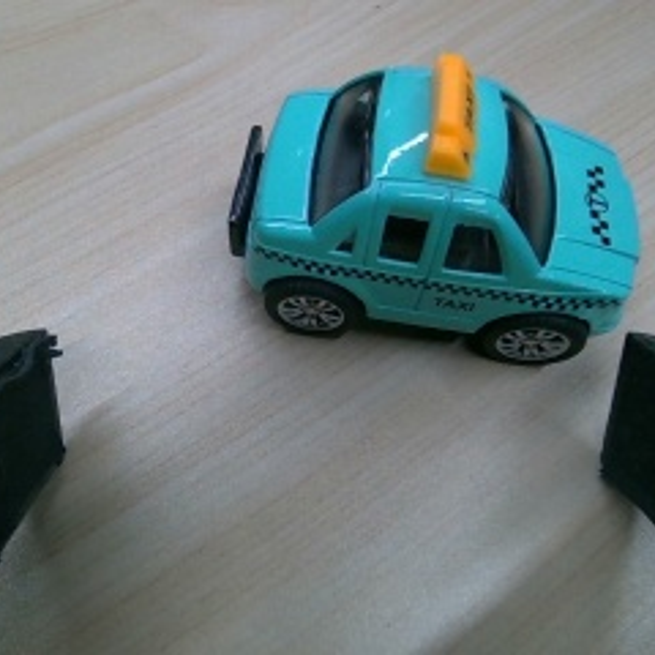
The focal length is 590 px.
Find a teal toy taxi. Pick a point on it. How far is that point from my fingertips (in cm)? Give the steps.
Where the fingertips would meet: pixel (329, 367), depth: about 11.4 cm
Teal toy taxi: pixel (432, 211), depth: about 8.6 cm
Ahead = object depth - fingertip depth = 8.6 - 11.4 = -2.8 cm
Right of the fingertips: about 1.3 cm
Down from the fingertips: about -2.4 cm
Total distance = sqrt(ahead^2 + right^2 + down^2) = sqrt((-2.8)^2 + 1.3^2 + (-2.4)^2) = 3.9 cm
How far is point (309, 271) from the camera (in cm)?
9.8
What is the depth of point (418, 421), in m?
0.102
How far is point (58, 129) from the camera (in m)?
0.132
